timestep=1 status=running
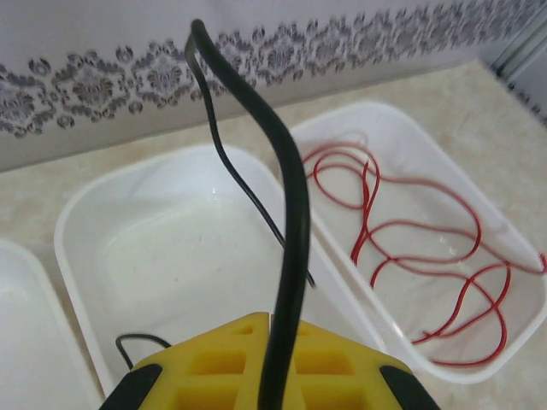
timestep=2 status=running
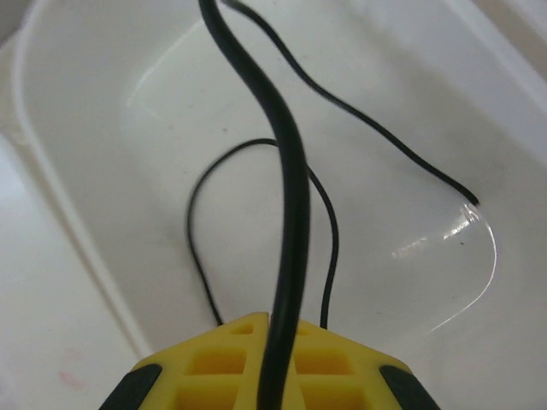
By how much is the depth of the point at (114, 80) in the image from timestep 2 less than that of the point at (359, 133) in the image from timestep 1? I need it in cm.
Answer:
18.0 centimeters.
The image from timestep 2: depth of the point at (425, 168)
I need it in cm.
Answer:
~16.1 centimeters.
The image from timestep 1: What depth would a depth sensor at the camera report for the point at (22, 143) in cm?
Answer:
~28.6 centimeters.
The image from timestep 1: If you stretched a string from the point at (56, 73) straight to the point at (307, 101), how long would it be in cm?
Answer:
~27.0 centimeters.
